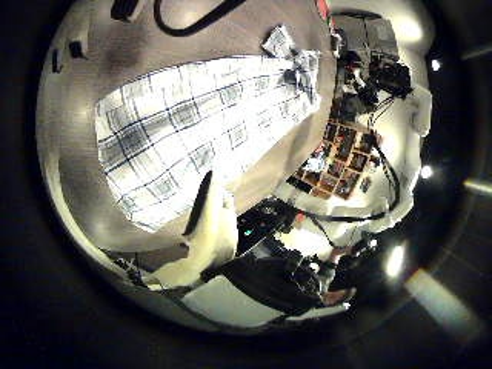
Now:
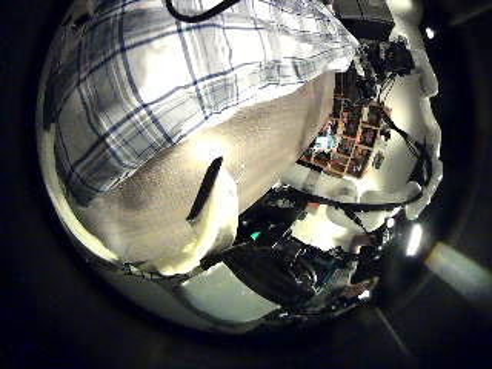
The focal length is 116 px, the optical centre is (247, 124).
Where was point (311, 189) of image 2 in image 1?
[293, 202]
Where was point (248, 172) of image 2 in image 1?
[255, 186]
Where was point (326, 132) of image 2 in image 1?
[318, 154]
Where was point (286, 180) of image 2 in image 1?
[276, 194]
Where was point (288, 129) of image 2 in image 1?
[280, 162]
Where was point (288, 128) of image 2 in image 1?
[280, 161]
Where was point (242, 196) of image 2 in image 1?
[249, 199]
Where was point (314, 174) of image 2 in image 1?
[297, 191]
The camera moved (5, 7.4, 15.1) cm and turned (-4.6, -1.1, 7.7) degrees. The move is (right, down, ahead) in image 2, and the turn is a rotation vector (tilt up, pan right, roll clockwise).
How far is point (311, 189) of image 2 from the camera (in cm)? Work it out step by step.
Same point in image 1: (293, 202)
Lens distortion: too large to triangulate
Depth by eye ≈ 34.6 cm
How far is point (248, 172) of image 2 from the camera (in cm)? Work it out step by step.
Same point in image 1: (255, 186)
Lens distortion: too large to triangulate
Depth by eye ≈ 17.8 cm
